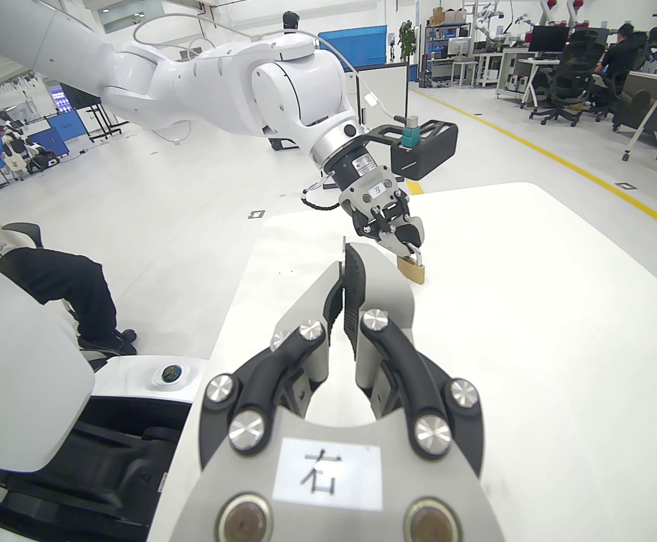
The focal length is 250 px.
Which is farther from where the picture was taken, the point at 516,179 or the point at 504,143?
the point at 504,143

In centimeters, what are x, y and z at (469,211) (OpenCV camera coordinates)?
(27.2, -11.6, 46.4)

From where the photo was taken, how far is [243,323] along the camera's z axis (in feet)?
1.177

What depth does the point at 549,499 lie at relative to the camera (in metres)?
0.170

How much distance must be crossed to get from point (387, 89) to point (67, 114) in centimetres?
565.7

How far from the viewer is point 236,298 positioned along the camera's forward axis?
1.314 ft

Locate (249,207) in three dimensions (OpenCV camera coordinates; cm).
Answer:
(-63.7, -52.9, 200.5)

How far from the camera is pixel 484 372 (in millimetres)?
251

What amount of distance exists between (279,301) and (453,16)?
21.182ft

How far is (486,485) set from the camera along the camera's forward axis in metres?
0.186

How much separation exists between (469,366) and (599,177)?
2.638 m

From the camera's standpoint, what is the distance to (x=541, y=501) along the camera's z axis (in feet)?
0.560

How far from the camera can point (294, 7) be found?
4.426m

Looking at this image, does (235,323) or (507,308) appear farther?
(235,323)

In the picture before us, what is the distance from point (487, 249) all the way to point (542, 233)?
0.101 metres

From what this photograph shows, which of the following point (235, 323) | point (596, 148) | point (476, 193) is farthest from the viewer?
point (596, 148)

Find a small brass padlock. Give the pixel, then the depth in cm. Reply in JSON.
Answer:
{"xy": [413, 269], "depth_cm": 34.8}

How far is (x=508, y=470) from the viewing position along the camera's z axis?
19.0cm
